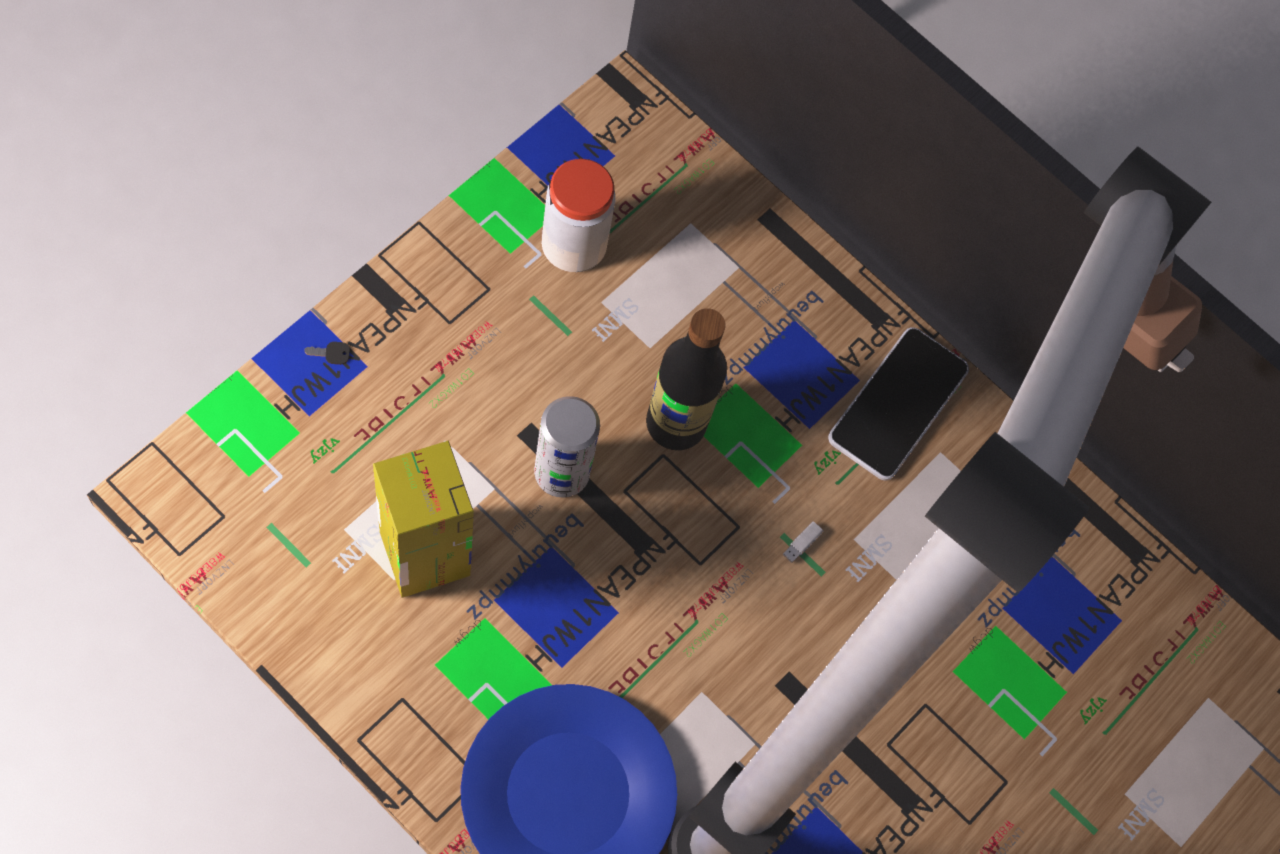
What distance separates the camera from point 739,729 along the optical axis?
1.719 meters

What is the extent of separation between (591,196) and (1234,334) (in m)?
0.594

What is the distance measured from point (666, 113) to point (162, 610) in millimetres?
1042

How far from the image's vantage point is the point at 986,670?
1763 mm

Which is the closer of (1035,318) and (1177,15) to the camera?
(1035,318)

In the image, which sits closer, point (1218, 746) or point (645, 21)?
point (1218, 746)

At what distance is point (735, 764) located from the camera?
149.6 centimetres

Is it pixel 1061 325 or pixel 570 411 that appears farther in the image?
pixel 570 411

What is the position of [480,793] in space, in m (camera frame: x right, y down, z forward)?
(-0.142, 0.325, 1.662)

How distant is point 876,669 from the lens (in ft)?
3.783

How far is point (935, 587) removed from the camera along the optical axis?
1.049 m

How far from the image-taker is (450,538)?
1.617 metres

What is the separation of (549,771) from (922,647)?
649 millimetres

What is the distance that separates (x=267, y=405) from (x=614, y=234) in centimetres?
38.6

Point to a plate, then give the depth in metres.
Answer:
(568, 777), 1.684 metres

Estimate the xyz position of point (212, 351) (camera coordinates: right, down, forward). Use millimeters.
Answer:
(-604, -107, 2648)

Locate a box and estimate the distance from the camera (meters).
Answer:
[424,518], 1.562 meters

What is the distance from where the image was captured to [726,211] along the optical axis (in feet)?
6.272

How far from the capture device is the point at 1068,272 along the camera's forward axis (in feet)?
5.502
